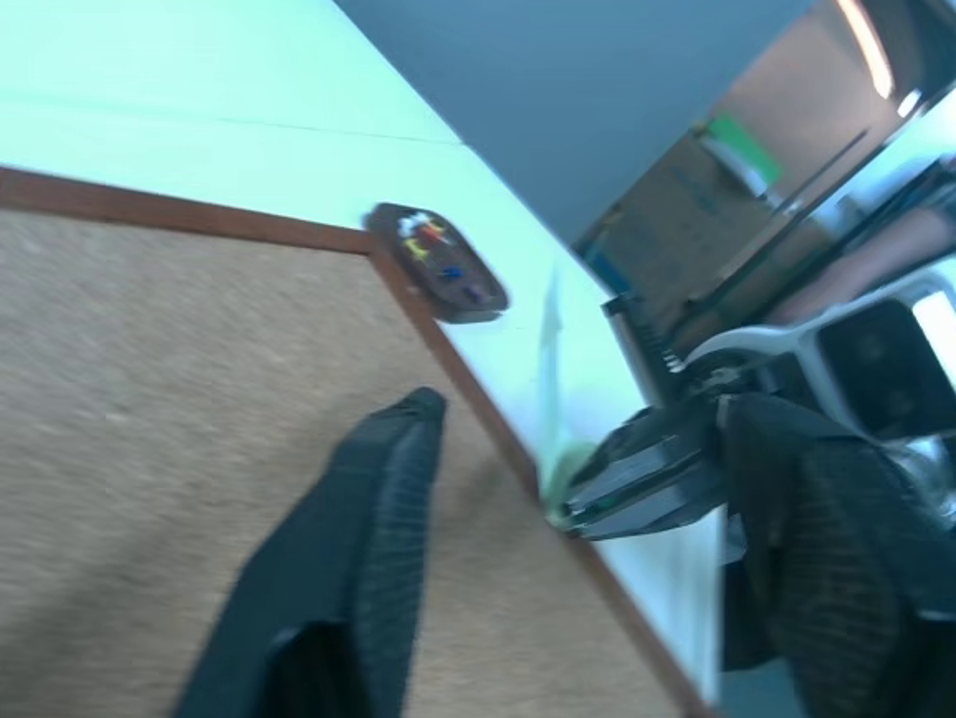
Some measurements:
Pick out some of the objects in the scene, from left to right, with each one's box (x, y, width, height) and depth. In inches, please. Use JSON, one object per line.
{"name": "brown tray", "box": [366, 203, 143, 120], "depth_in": 15.7}
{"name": "colorful push pin", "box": [399, 217, 19, 23], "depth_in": 15.8}

